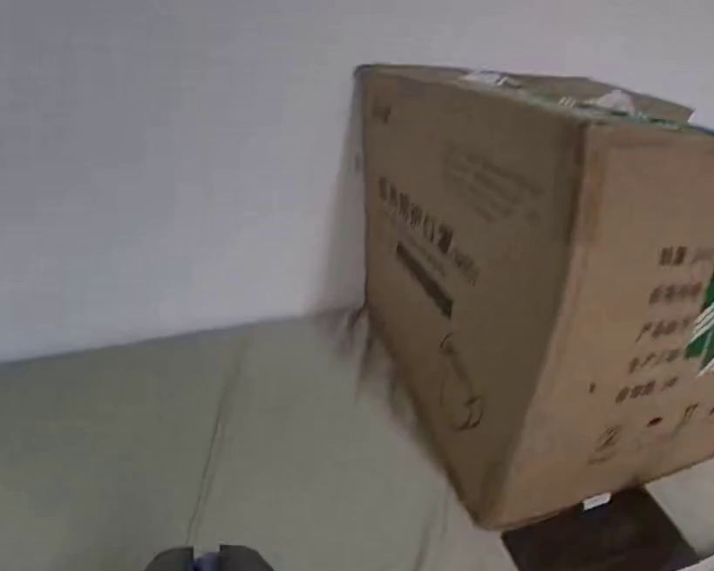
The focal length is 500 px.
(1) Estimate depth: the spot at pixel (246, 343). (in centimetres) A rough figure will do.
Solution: 96 centimetres.
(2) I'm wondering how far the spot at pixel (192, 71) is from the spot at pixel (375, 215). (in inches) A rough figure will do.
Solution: 17 inches.
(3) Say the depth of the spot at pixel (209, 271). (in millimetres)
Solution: 970 millimetres.
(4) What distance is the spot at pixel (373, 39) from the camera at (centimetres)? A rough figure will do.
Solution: 87 centimetres.
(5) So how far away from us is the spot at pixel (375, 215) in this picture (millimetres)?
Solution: 957 millimetres.
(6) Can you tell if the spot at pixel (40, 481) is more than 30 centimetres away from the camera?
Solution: Yes.
